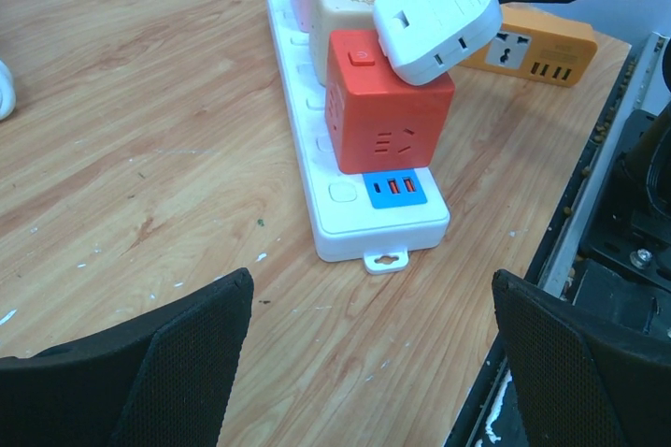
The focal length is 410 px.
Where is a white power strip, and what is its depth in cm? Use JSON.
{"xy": [364, 232], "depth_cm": 22.3}
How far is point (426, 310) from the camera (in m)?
0.23
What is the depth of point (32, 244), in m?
0.22
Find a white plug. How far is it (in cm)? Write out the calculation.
Location: (434, 30)
Edge pixels: (379, 42), (490, 42)
Apparent span = 490 − 379 = 111 px
Actual span ≈ 5.6 cm
Depth = focal length × actual span ÷ apparent span = 410 × 5.6 ÷ 111 = 20.7 cm
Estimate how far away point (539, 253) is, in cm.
26.8
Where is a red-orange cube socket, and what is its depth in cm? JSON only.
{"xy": [387, 114], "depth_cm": 21.4}
